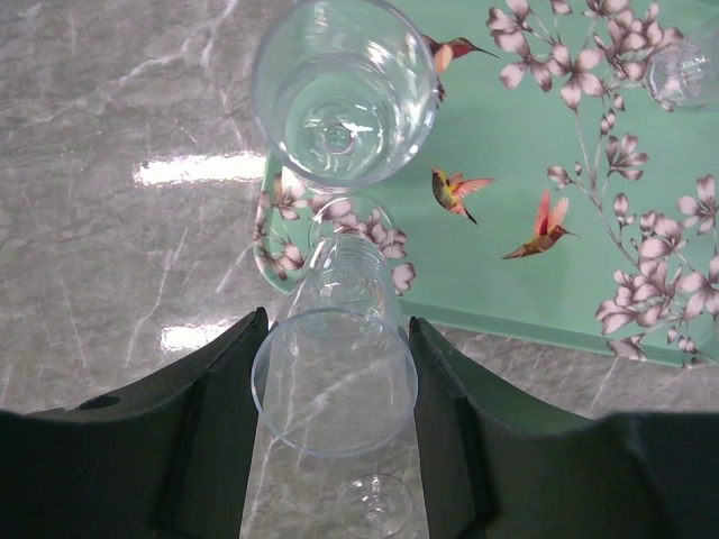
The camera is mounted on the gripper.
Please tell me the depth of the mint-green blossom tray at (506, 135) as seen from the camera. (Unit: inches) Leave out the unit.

14.0

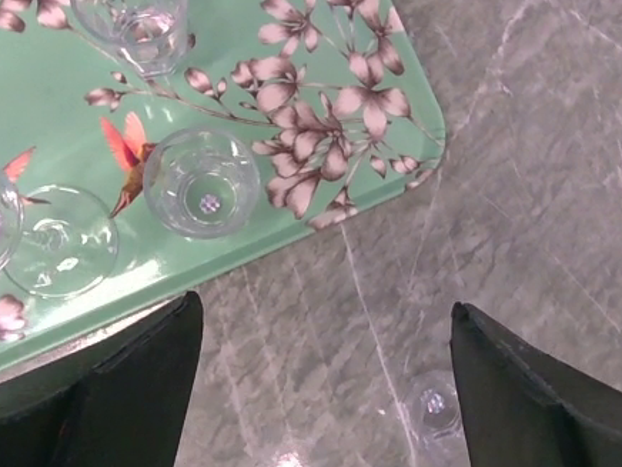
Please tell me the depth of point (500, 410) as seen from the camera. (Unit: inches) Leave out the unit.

4.0

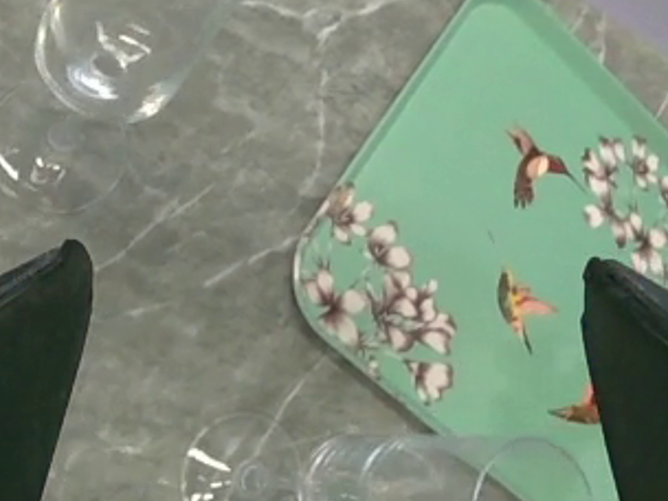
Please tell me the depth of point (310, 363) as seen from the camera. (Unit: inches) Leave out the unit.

19.9

